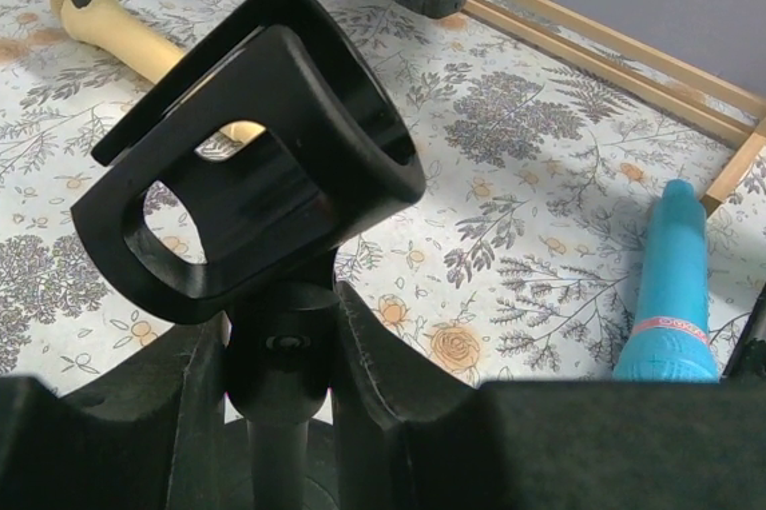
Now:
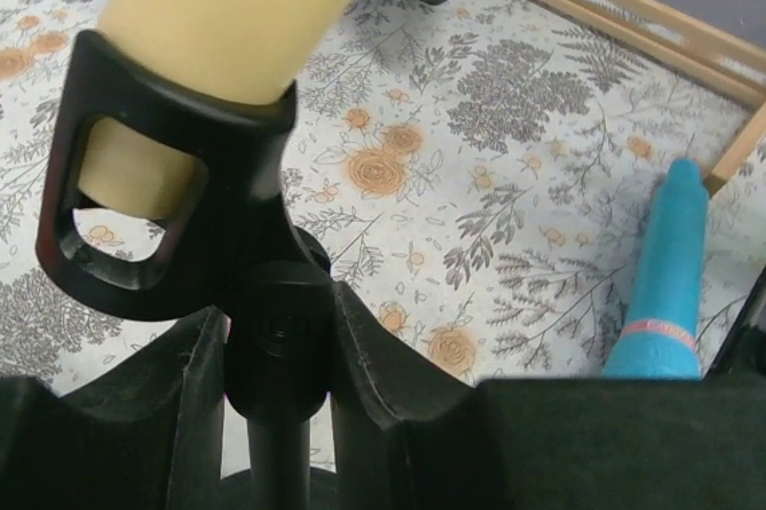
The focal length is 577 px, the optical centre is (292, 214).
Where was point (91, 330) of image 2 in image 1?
[68, 303]
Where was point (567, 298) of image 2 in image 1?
[571, 303]
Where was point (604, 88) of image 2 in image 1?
[595, 120]
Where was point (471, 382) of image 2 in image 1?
[474, 383]
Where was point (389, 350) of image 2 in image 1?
on the gripper
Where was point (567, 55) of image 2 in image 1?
[558, 89]
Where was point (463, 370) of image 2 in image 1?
[467, 366]
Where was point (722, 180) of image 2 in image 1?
[716, 203]
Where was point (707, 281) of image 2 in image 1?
[710, 295]
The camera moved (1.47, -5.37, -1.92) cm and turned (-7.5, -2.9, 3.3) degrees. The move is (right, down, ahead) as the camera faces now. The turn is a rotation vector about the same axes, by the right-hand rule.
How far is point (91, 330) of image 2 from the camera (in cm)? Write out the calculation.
Match in image 1: (68, 303)
Lens distortion: small
With the camera's turn undone = (68, 303) rotated by (7.5, 2.9, -3.3) degrees = (107, 237)
Parallax in y = 237 - 330 = -93 px
Pixels from centre = 237 - 214 = 23 px
Depth = (focal length · move down - pixels from centre · move ahead) / parallax = (577 · (-5.37) - 23 · (-1.92)) / (-93) = (-3098.49 - (-44.16)) / (-93) = -3054.33 / (-93) = 32.8 cm
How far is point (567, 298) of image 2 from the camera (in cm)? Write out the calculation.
Match in image 1: (571, 303)
Lens distortion: small
With the camera's turn undone = (571, 303) rotated by (7.5, 2.9, -3.3) degrees = (608, 211)
Parallax in y = 211 - 298 = -87 px
Pixels from centre = 211 - 214 = -3 px
Depth = (focal length · move down - pixels from centre · move ahead) / parallax = (577 · (-5.37) - (-3) · (-1.92)) / (-87) = (-3098.49 - 5.76) / (-87) = -3104.25 / (-87) = 35.7 cm
